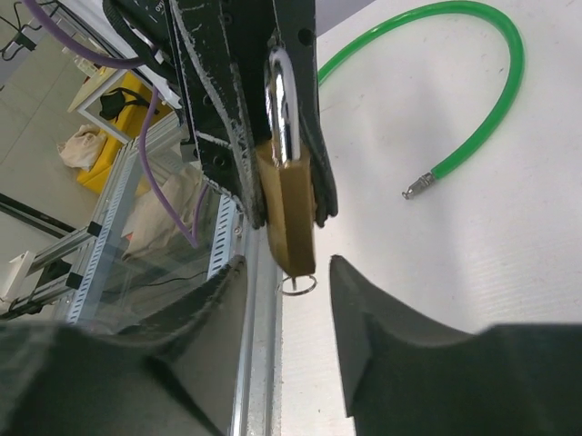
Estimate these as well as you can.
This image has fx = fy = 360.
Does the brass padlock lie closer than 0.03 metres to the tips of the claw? No.
